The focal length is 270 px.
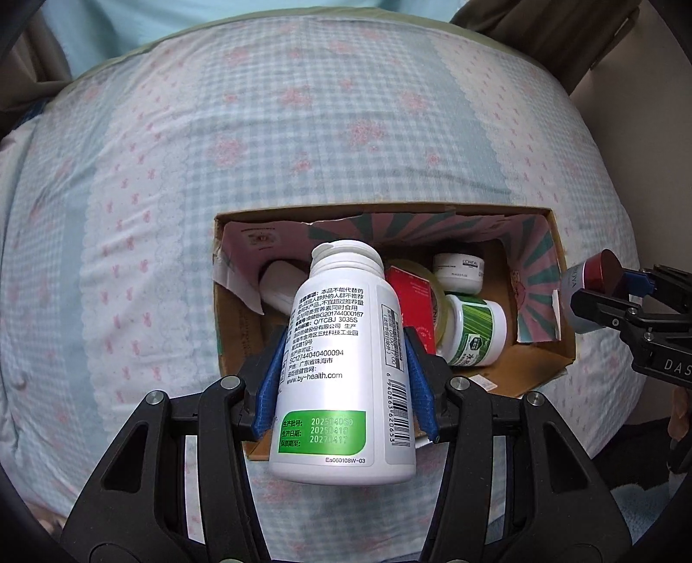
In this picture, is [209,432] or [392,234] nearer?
[209,432]

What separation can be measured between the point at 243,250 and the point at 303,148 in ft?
0.51

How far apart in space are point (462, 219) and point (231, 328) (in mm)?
201

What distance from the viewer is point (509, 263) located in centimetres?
28.9

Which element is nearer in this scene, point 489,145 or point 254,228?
point 254,228

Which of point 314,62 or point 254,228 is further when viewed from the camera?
point 314,62

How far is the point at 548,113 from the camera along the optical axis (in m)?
0.39

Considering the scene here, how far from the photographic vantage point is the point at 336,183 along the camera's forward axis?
11.23 inches

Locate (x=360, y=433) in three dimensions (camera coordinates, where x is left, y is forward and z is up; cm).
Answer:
(-0.4, 6.8, -5.0)

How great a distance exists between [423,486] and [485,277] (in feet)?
0.88

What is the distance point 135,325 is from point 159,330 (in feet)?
0.12

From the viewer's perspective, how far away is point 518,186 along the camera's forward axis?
32.7 centimetres

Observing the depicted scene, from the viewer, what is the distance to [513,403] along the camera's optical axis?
68mm

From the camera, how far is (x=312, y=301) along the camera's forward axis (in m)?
0.10

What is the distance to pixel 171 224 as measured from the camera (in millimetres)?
251

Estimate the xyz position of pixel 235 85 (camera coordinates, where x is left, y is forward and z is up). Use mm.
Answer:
(160, 298, 259)

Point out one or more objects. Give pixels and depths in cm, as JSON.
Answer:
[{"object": "white pill bottle", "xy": [341, 368], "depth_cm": 8.3}]

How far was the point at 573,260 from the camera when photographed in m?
0.32
